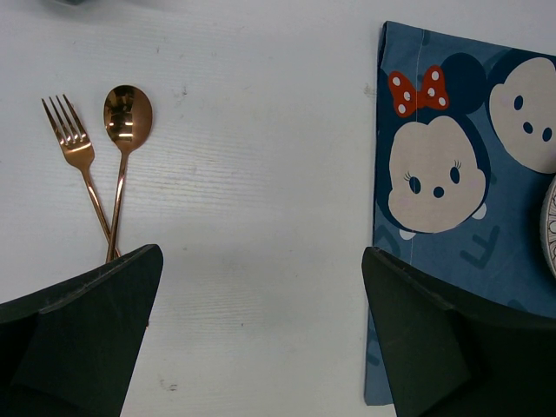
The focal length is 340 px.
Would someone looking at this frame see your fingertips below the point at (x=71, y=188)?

Yes.

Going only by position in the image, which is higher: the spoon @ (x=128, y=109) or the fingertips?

In the image, the spoon @ (x=128, y=109) appears higher than the fingertips.

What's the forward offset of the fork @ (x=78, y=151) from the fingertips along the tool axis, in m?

Estimated 0.143 metres.

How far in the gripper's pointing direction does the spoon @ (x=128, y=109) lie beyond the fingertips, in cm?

Something like 16.1 centimetres.

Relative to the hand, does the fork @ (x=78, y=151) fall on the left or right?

Hmm, left.

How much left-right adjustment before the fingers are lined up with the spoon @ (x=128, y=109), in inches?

Should be 4.6 inches to the left.

